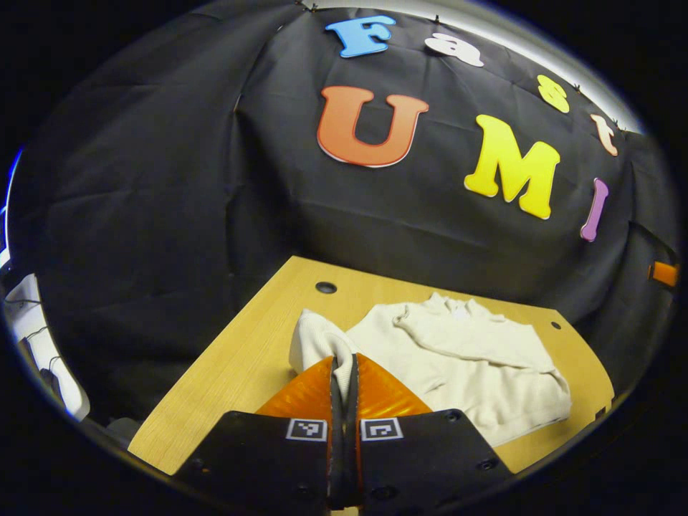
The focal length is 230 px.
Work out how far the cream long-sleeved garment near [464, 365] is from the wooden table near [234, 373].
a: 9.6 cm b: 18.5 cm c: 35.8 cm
c
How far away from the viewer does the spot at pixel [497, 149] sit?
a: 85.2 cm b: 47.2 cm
b
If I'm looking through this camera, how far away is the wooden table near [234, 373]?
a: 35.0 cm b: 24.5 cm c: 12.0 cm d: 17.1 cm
b
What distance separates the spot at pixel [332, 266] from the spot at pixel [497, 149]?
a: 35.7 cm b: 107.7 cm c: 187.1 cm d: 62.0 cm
d
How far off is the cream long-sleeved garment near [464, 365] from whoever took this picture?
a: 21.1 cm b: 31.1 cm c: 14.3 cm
b
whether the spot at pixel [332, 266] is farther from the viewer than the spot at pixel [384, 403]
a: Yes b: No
a
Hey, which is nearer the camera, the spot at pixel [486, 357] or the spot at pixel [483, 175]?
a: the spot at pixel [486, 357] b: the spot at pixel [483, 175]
a
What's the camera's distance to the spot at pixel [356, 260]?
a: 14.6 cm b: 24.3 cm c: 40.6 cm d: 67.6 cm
d
